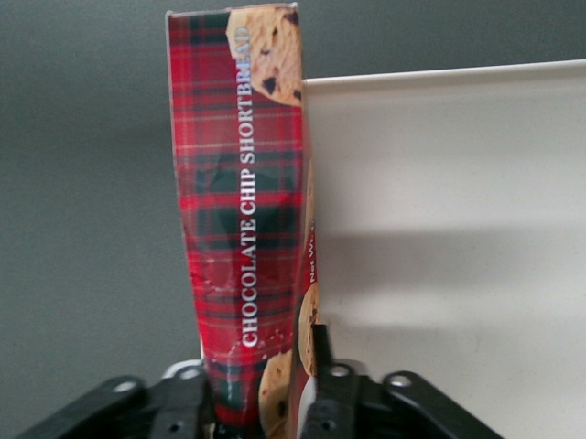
- Vertical gripper aim correction toward the tray @ 450,171 (wrist cam): up
- the tray @ 450,171 side-to-side offset from the fingertips (cm; count right as positive): +10
- end effector to the tray @ 450,171 axial (cm): 4
